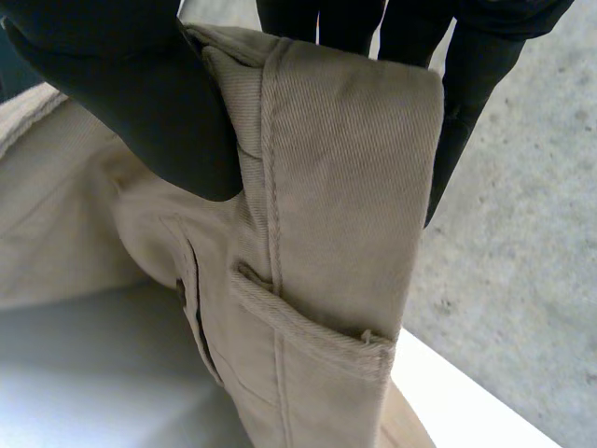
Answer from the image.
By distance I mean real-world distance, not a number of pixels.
Query: If I drew a straight line from the spot at pixel 443,259 to the spot at pixel 432,342, how long would it be?
Result: About 5.4 in
Query: From the camera's point of view, is the spot at pixel 509,428 more than 40 in away? (Y/N)
Result: N
Query: Compute the depth of the spot at pixel 583,115 in camera coordinates.
Result: About 19.5 in
Query: How far does the camera sit from the spot at pixel 528,76?
Result: About 20.6 in
Query: Find the depth of the spot at pixel 483,133.
Result: About 21.7 in
Query: Distance of the spot at pixel 583,115 relative to the spot at pixel 528,76?
Result: About 3.6 in
Query: Can you tell how far the spot at pixel 457,238 is from the camera?
Result: About 22.6 in
Query: More than 40 in between the camera and the spot at pixel 432,342? (Y/N)
Result: N
